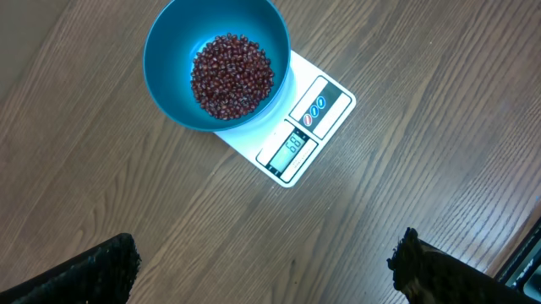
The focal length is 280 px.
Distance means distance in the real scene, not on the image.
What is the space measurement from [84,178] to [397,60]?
0.495 m

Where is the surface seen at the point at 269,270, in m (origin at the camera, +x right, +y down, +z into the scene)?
(-0.003, 0.161, 0.374)

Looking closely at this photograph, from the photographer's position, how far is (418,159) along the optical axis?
355 mm

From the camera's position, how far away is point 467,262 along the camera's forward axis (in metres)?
0.339

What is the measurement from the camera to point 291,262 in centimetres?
37.0

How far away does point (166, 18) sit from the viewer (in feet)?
1.018

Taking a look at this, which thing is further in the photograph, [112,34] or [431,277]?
[112,34]

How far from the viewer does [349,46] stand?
1.240 ft

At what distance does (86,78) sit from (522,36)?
62.4 cm

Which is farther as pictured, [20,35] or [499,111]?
[20,35]

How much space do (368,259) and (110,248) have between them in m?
0.344

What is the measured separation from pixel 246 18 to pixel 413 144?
0.269 metres

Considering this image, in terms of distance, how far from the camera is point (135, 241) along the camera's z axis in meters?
0.405

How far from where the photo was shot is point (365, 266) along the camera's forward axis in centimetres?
35.6

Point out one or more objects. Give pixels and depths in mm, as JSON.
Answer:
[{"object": "bowl", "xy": [169, 68], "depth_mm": 339}, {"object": "scale", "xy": [306, 127], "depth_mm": 361}]

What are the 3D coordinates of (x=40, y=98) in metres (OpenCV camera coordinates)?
(-0.380, -0.090, 0.447)

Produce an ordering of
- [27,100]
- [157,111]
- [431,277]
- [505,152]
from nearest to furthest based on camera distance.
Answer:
[431,277], [505,152], [157,111], [27,100]

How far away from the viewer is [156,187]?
406mm
